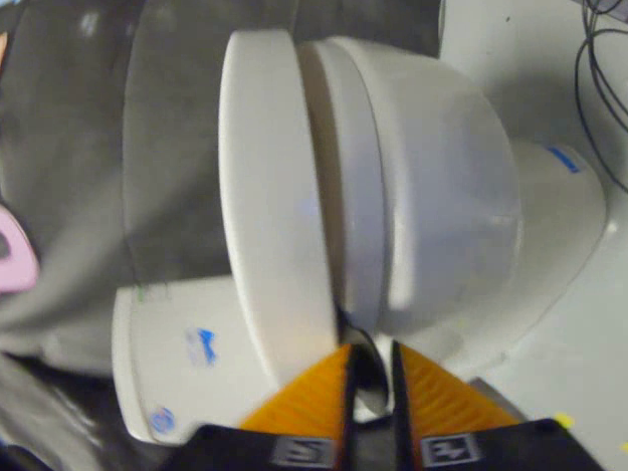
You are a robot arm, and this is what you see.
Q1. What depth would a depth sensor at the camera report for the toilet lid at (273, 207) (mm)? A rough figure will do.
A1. 125

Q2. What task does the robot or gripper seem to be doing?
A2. Moving the toilet's lid or seat

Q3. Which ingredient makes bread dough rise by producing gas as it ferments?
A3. Yeast

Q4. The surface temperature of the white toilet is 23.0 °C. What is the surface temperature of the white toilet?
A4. 23.0 °C

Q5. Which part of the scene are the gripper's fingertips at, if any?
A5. The lower edge of the white toilet's lid and seat

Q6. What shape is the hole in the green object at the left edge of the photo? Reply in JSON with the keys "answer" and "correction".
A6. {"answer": null, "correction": "The object with a hole at the left edge is pink, not green, and it is only partly in view."}

